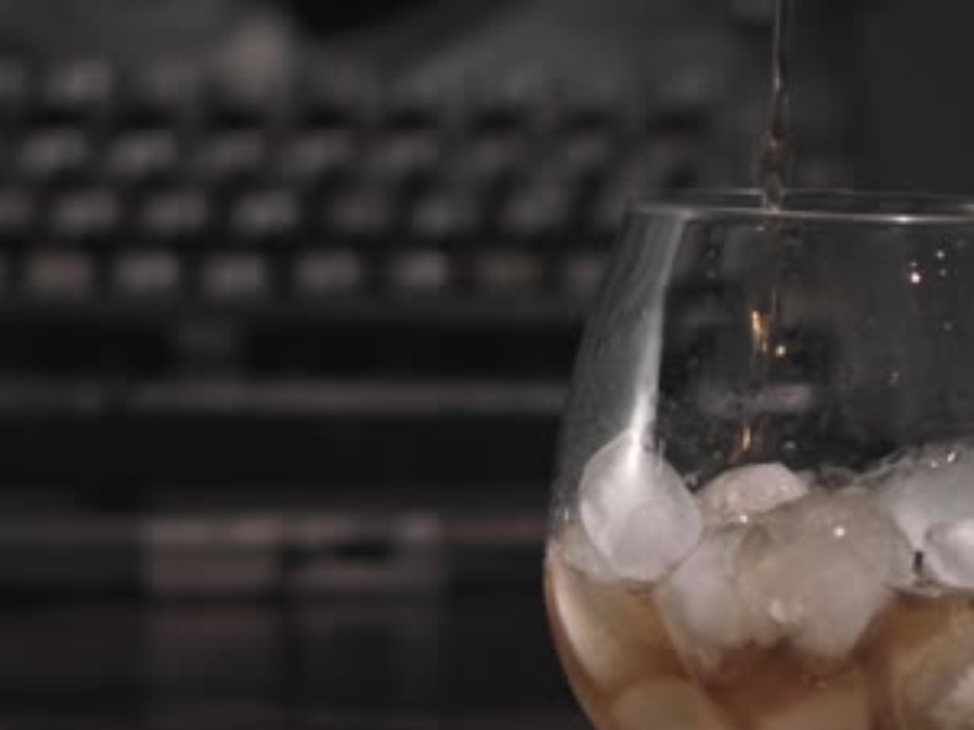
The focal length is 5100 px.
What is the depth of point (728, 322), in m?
0.862
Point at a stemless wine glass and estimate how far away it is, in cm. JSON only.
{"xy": [826, 491], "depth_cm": 85.1}
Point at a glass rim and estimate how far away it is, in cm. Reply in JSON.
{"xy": [845, 209], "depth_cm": 88.5}
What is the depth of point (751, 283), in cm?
86.1
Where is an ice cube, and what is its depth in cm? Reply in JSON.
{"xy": [823, 569], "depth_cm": 83.3}
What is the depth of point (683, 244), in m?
0.862
